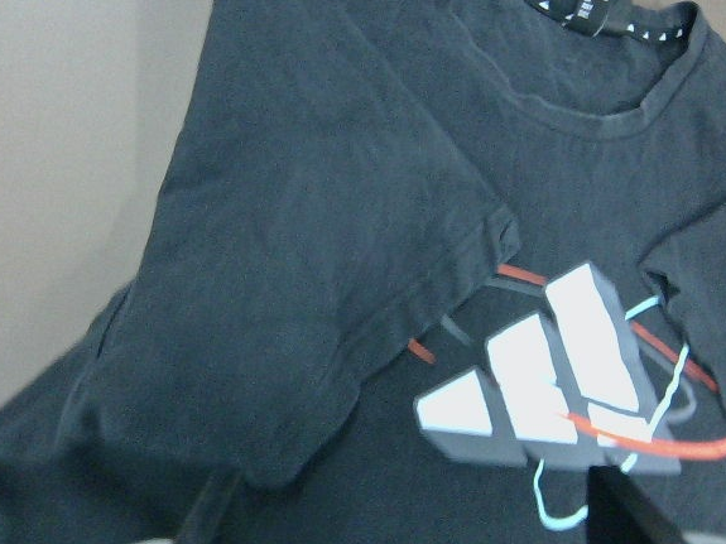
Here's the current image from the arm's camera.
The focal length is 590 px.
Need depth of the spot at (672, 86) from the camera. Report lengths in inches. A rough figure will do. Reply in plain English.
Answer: In this image, the depth of the spot at (672, 86) is roughly 14 in.
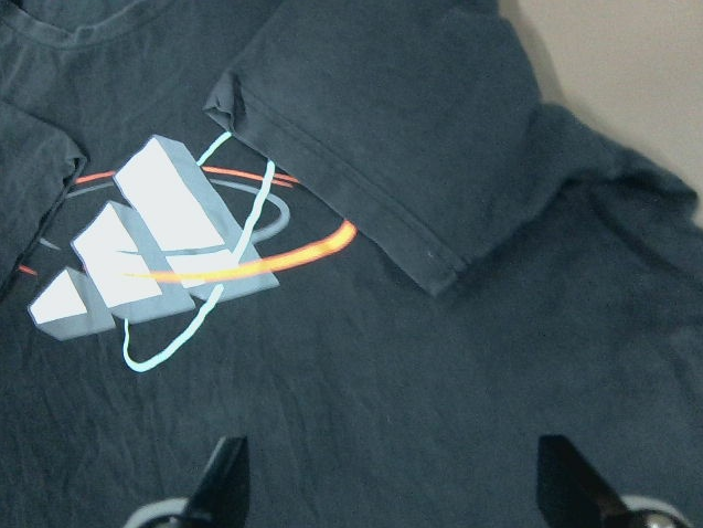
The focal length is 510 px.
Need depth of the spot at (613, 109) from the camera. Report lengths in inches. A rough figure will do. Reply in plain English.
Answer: In this image, the depth of the spot at (613, 109) is roughly 11 in.
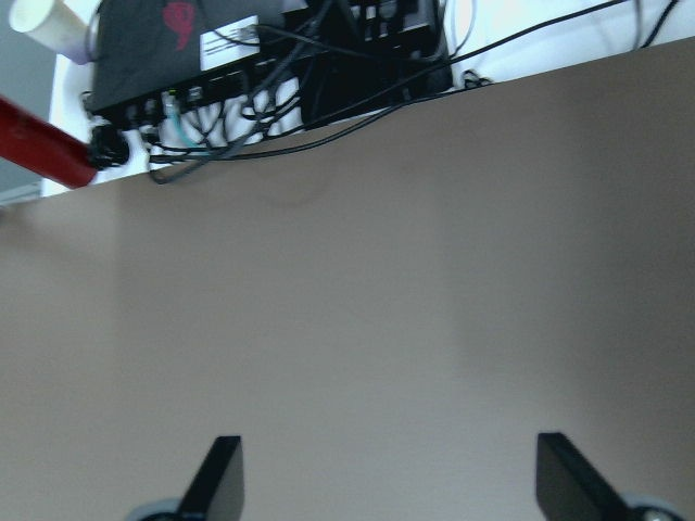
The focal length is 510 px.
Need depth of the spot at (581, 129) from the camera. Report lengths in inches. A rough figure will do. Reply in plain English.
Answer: In this image, the depth of the spot at (581, 129) is roughly 16 in.
